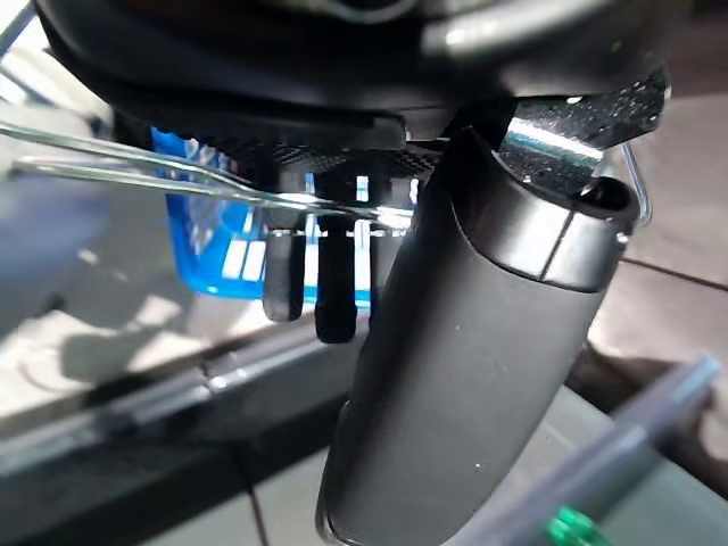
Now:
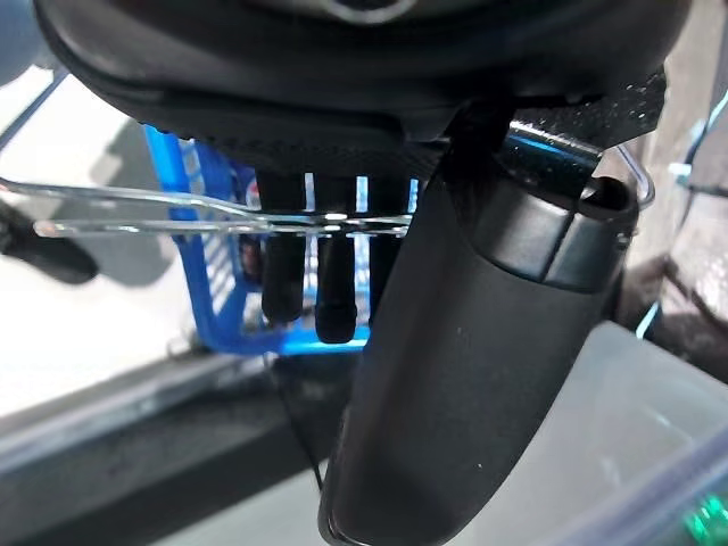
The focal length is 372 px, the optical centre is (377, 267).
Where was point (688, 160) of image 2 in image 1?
hidden
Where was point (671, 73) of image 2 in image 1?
hidden
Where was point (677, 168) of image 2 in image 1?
hidden
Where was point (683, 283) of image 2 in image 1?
hidden
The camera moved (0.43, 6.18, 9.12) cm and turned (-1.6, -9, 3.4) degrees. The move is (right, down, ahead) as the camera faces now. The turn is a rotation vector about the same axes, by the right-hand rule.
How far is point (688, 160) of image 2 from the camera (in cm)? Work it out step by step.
Same point in image 1: hidden, so can't triangulate
Depth ≈ 69.9 cm
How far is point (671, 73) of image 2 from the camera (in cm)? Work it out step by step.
Same point in image 1: hidden, so can't triangulate
Depth ≈ 62.0 cm
